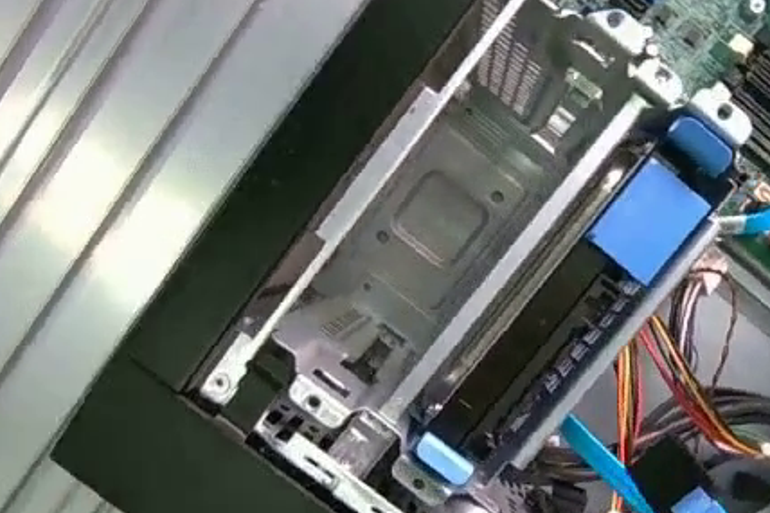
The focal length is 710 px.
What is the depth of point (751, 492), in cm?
34.5
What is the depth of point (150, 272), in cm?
34.4
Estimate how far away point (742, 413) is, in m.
0.290
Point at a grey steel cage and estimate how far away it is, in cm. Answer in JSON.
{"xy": [425, 240], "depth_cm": 33.7}
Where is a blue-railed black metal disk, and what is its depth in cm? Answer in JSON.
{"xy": [556, 346], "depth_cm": 19.3}
